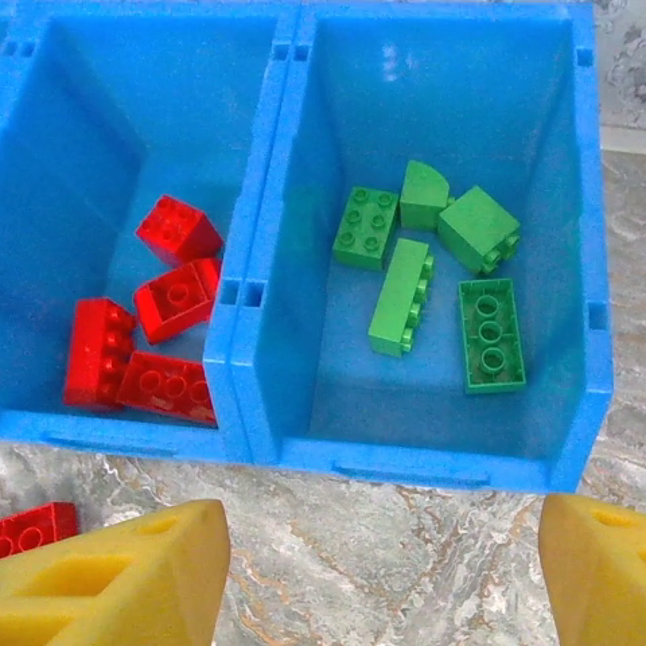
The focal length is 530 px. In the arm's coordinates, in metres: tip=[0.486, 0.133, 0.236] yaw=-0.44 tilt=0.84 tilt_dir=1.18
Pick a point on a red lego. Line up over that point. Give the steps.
Red lego: pixel (178, 229)
Going straight down, the gripper lands at: (410, 538)
Error right in the image: about -0.132 m
Error up in the image: about 0.177 m
Image right, in the arm's axes = (cos(yaw), sin(yaw)) = (cos(-0.44), sin(-0.44)) = (0.905, -0.426)
Image up, in the arm's axes = (-sin(yaw), cos(yaw)) = (0.426, 0.905)
Move = error right * image right + error up * image up = -0.132 * (0.905, -0.426) + 0.177 * (0.426, 0.905) = (-0.044, 0.216) m
Target = tip + move = (0.486, 0.133) + (-0.044, 0.216) = (0.442, 0.349) m
Distance to move = sqrt((-0.044)^2 + 0.216^2) = 0.220 m
Lined up to begin with (within 0.02 m)? 0.220 >= 0.02, so no
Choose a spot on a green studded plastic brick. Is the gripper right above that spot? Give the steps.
Green studded plastic brick: pixel (396, 319)
Going straight down, the gripper lands at: (410, 538)
Error right in the image: about -0.002 m
Error up in the image: about 0.114 m
Image right, in the arm's axes = (cos(yaw), sin(yaw)) = (cos(-0.44), sin(-0.44)) = (0.905, -0.426)
Image up, in the arm's axes = (-sin(yaw), cos(yaw)) = (0.426, 0.905)
Move = error right * image right + error up * image up = -0.002 * (0.905, -0.426) + 0.114 * (0.426, 0.905) = (0.047, 0.104) m
Target = tip + move = (0.486, 0.133) + (0.047, 0.104) = (0.533, 0.237) m
Distance to move = sqrt(0.047^2 + 0.104^2) = 0.114 m
Lined up (within 0.02 m)? 0.114 >= 0.02, so no
